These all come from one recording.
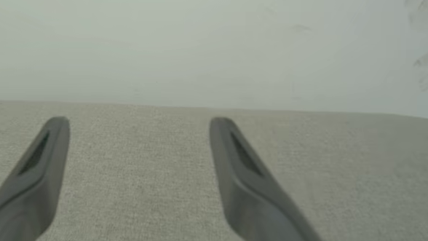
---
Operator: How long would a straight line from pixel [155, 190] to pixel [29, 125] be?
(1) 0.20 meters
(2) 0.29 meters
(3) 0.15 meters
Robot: 1
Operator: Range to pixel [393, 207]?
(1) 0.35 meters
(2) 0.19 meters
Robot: 1
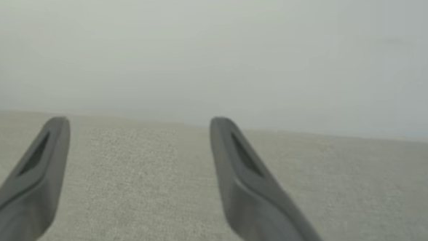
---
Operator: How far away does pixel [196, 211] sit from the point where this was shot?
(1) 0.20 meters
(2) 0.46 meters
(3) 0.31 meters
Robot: 3
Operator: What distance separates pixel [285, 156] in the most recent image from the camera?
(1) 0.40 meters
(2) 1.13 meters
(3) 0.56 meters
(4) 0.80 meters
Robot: 1
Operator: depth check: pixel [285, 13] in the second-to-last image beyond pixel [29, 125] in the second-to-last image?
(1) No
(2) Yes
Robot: 2
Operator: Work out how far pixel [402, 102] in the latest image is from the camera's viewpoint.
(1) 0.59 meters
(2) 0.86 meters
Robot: 1
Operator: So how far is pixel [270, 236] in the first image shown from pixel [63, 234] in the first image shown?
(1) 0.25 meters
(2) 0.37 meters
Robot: 1
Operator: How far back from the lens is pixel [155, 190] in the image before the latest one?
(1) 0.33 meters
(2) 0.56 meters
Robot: 1
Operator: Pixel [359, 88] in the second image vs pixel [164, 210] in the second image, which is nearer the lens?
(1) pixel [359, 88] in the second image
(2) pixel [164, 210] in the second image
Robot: 2
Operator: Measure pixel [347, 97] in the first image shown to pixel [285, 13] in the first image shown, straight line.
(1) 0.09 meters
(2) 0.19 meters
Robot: 2
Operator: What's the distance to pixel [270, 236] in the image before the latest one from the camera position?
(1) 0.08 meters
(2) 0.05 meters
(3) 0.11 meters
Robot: 1
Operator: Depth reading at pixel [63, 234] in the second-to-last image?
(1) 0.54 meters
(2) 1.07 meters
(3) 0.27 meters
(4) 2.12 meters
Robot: 3
